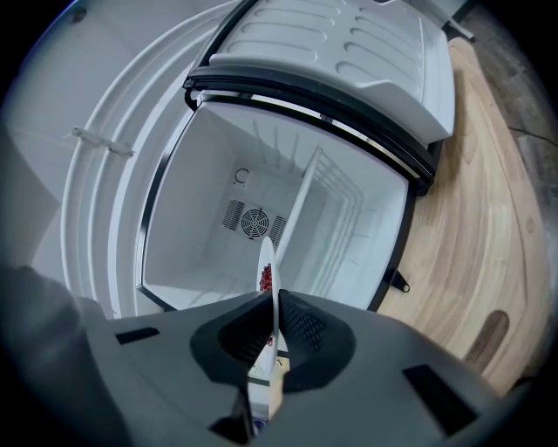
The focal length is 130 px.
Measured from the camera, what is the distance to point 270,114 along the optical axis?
0.177m

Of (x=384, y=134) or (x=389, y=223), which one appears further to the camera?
(x=389, y=223)

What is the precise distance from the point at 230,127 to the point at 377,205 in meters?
0.358

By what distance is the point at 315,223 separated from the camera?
396mm

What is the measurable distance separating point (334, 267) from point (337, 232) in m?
0.110

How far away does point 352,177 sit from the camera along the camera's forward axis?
257 millimetres

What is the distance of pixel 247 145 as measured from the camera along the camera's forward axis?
0.937 ft

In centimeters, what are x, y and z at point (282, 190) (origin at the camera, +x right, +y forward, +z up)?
(1.2, 38.9, 10.5)

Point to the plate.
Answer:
(268, 261)

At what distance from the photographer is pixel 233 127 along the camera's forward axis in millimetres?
224

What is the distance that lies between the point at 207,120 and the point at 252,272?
1.325 feet

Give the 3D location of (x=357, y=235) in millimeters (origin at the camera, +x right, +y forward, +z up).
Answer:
(194, 294, -24)

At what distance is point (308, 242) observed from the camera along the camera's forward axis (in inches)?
15.67

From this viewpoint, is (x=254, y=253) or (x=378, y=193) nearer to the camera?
(x=378, y=193)

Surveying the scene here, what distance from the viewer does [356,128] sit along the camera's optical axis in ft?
0.493

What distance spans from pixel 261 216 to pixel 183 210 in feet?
0.686

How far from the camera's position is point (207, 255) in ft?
1.272

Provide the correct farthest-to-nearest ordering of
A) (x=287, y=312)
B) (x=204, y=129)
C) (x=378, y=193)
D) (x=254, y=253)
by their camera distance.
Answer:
(x=254, y=253)
(x=378, y=193)
(x=204, y=129)
(x=287, y=312)
